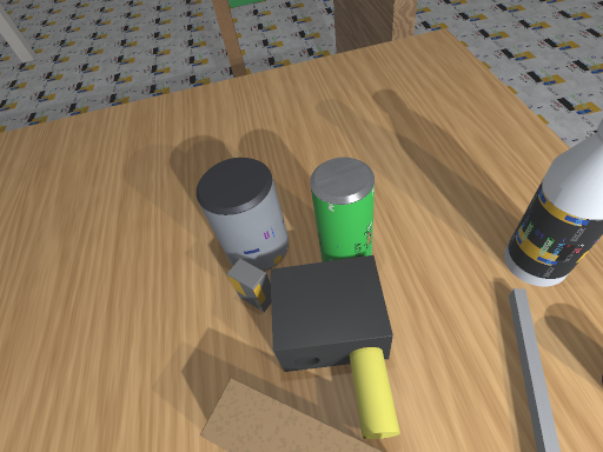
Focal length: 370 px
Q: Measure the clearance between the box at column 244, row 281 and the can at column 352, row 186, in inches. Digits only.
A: 2.3
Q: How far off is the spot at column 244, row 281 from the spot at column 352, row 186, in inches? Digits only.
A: 5.4
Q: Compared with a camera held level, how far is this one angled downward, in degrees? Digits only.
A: 52
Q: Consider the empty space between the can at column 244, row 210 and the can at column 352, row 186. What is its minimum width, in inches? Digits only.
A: 1.7
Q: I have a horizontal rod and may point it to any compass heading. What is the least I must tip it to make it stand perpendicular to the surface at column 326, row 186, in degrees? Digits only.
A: 88
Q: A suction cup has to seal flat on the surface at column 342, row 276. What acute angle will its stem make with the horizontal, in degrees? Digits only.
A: 90
